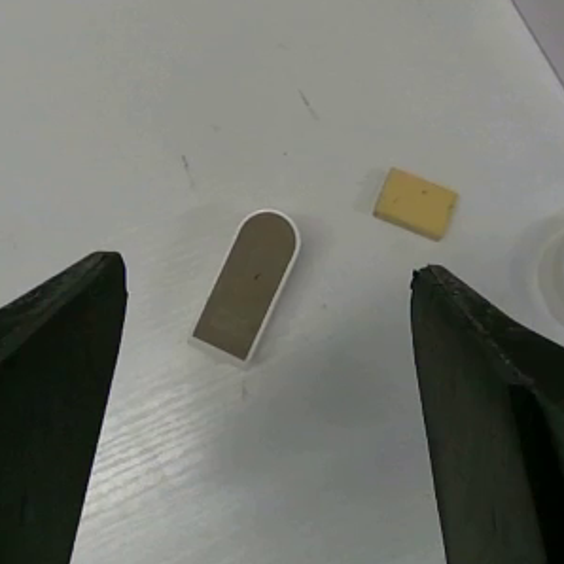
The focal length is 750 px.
A ruler laid along the block at 413,203 would read about 32 mm.
Measured across, the block at 413,203 comes to 23 mm.
The distance between the camera and the block at 413,203 comes out to 329 mm.
